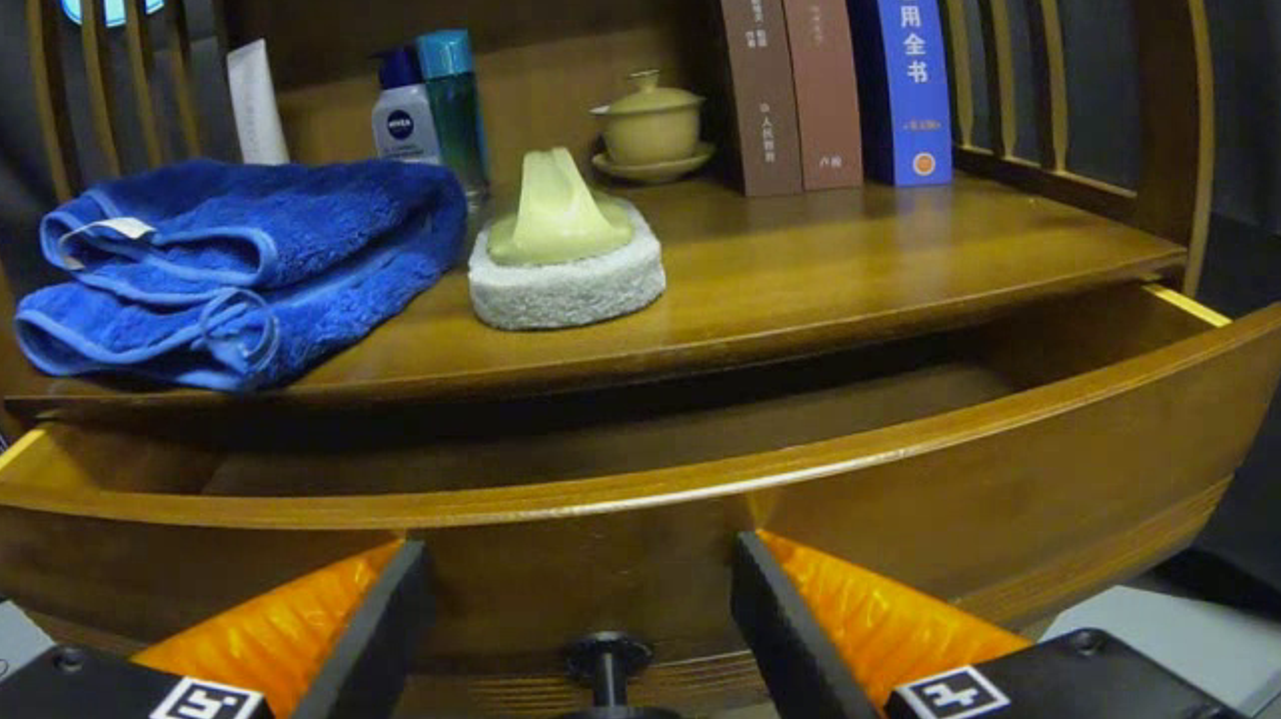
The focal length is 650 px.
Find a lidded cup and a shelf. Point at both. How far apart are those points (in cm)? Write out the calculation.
Lidded cup: at (652, 126), depth ≈ 41.1 cm
Shelf: at (804, 290), depth ≈ 22.4 cm
Difference in the image plane ≈ 12.5 cm
Depth difference = 41.1 − 22.4 = 18.7 cm
Straight-line distance = √(difference in the image plane² + depth difference²) = √(12.5² + 18.7²) = 22.5 cm
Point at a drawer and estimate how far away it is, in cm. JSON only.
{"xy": [964, 500], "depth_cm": 12.7}
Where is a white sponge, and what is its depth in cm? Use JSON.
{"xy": [566, 282], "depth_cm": 21.8}
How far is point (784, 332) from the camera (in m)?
0.20
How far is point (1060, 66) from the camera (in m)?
0.25
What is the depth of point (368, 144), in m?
0.51
